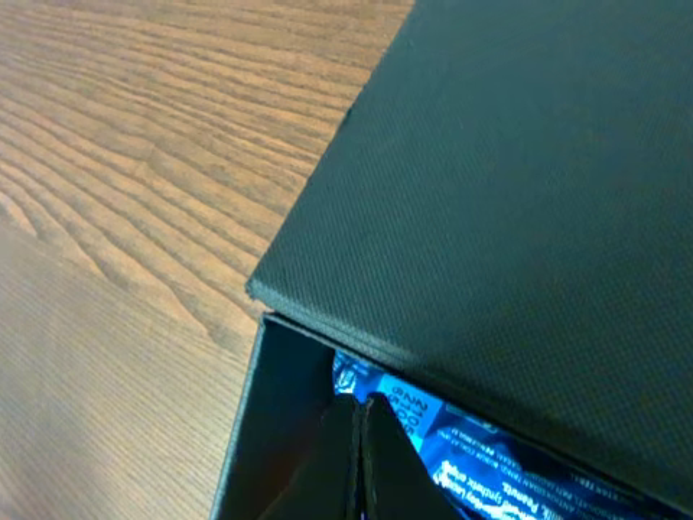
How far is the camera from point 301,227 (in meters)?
0.106

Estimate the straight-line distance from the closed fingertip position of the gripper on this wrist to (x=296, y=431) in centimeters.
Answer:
3.8

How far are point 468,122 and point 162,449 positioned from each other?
0.228 m

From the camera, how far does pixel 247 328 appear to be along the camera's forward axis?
21.4 cm

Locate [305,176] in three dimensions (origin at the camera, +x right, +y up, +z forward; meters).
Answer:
(-0.017, 0.035, 0.196)

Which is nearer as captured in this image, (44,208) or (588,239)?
(588,239)

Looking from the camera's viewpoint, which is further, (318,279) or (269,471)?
(269,471)

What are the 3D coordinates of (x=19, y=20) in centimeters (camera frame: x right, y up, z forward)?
(-21.7, 15.9, 31.1)

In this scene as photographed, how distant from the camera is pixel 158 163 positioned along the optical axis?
243 mm

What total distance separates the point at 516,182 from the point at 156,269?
20.2 centimetres

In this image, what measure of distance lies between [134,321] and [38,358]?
103 millimetres

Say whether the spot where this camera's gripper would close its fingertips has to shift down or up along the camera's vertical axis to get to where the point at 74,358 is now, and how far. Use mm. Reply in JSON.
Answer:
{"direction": "down", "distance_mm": 25}

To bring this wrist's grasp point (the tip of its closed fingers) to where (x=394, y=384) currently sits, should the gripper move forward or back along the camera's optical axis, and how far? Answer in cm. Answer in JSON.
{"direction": "forward", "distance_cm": 2.8}

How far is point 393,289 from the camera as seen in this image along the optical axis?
0.093m

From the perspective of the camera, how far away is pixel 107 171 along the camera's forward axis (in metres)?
0.264

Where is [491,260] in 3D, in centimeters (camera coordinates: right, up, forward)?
(2.8, 0.0, 8.8)

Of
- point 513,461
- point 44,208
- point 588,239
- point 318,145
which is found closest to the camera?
point 588,239

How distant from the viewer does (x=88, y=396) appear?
27.7cm

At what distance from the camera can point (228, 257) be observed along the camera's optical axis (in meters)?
0.218

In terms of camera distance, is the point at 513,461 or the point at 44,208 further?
the point at 44,208

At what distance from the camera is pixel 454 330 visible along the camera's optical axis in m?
0.086

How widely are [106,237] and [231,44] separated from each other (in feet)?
0.426

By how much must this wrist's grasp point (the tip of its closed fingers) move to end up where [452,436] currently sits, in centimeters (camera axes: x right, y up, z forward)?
(2.4, -0.8, 1.7)

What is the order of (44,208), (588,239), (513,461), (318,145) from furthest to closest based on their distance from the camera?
(44,208) → (318,145) → (513,461) → (588,239)

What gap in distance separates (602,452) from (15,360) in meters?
0.364

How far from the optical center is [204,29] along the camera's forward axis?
22.4 centimetres
